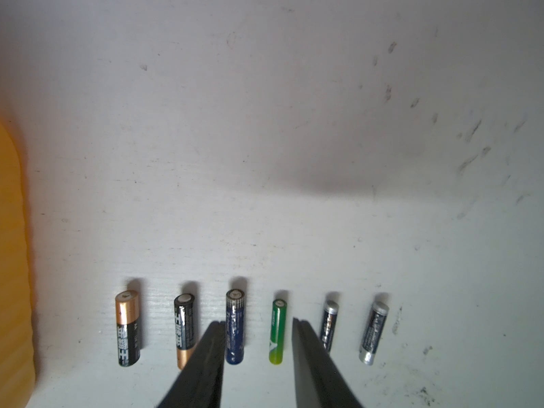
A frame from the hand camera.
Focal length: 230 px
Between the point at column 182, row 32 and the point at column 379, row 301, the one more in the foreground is the point at column 182, row 32.
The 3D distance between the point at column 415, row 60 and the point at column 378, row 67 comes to 0.02 metres.
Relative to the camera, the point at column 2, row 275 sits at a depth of 0.12 metres.
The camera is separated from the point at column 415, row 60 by 0.14 metres.
